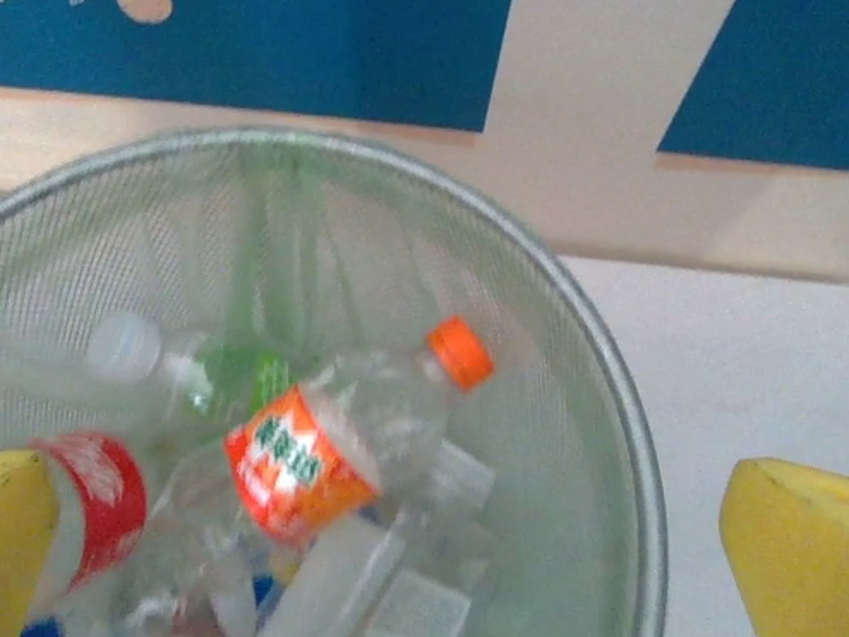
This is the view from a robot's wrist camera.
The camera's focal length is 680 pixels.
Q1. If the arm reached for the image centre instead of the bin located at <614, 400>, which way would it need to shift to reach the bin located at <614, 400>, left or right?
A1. Right

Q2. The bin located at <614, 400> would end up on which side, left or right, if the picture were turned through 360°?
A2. Right

